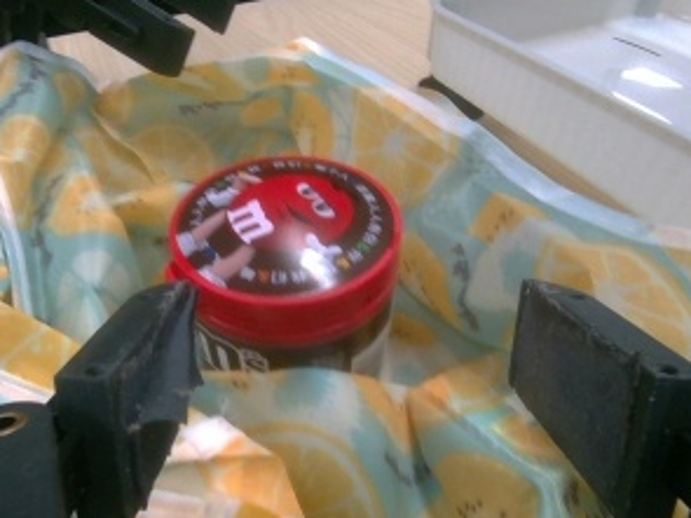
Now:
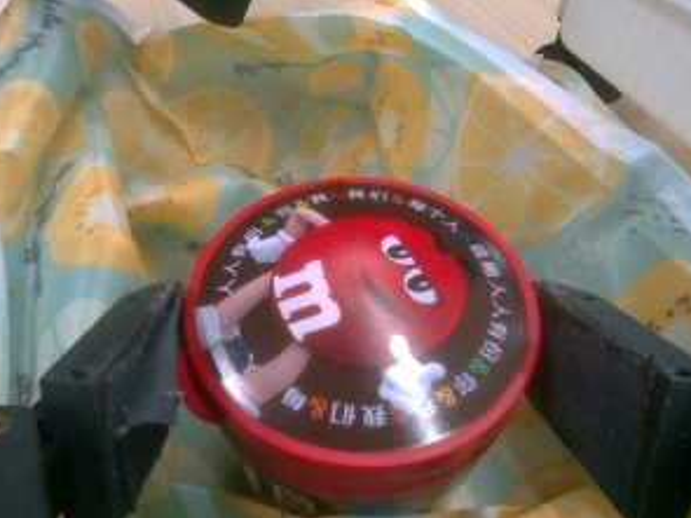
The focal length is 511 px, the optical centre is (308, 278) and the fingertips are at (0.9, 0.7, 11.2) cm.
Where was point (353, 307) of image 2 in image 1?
[281, 222]
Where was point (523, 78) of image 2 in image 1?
[390, 89]
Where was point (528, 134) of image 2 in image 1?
[396, 125]
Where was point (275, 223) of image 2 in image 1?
[225, 185]
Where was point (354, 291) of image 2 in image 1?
[281, 214]
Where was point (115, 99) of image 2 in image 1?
[85, 136]
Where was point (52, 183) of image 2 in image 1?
[47, 191]
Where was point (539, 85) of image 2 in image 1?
[402, 93]
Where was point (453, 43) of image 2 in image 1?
[340, 70]
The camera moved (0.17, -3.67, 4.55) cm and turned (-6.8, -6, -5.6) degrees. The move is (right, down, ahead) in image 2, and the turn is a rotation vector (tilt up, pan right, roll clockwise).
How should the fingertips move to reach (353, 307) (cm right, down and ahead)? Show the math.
Match in image 1: (281, 222)
Lens distortion: small
With the camera's turn undone = (281, 222) rotated by (6.8, 6, 5.6) degrees = (343, 160)
Disparity in y = 160 − 307 = -147 px
Pixels from centre = 160 − 278 = -118 px
Depth = (focal length × move down − pixels from centre × move ahead) / disparity = (511 × (-3.67) − (-118) × 4.55) / (-147) = (-1875.37 − (-536.9)) / (-147) = -1338.47 / (-147) = 9.1 cm
Right of the camera = (x − centre x) × depth / focal length = (353 − 308) × 9.1 / 511 = 0.8 cm
Down from the camera = (y − centre y) × depth / focal length = (307 − 278) × 9.1 / 511 = 0.5 cm
From the fingertips = (right, down, depth) − fingertips = (0.8, 0.5, 9.1) − (0.9, 0.7, 11.2) = (-0.1, -0.2, -2.1) cm
If I closed now, would that point be between the fingertips? yes
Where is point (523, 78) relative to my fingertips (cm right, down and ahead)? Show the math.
Match in image 1: (390, 89)
Lens distortion: small
With the camera's turn undone = (390, 89) rotated by (6.8, 6, 5.6) degrees = (475, 23)
Disparity in y = 23 − 78 = -55 px
Pixels from centre = 23 − 278 = -255 px
Depth = (focal length × move down − pixels from centre × move ahead) / disparity = (511 × (-3.67) − (-255) × 4.55) / (-55) = (-1875.37 − (-1160.25)) / (-55) = -715.12 / (-55) = 13.0 cm
Right of the camera = (x − centre x) × depth / focal length = (523 − 308) × 13.0 / 511 = 5.5 cm
Down from the camera = (y − centre y) × depth / focal length = (78 − 278) × 13.0 / 511 = -5.1 cm
From the fingertips = (right, down, depth) − fingertips = (5.5, -5.1, 13.0) − (0.9, 0.7, 11.2) = (4.6, -5.8, 1.8) cm
If I closed now, would that point be between the fingertips? no
